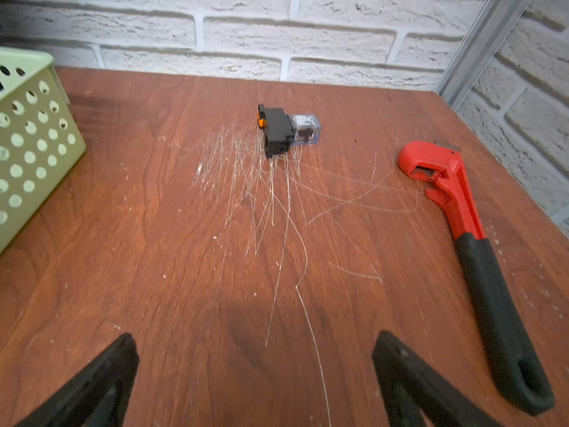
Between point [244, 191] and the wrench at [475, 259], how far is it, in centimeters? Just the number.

19.1

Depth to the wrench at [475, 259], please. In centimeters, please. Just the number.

20.0

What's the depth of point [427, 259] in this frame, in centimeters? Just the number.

20.6

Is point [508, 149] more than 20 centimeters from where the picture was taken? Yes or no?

yes

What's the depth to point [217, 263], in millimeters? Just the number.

176

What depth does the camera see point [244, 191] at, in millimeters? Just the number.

222

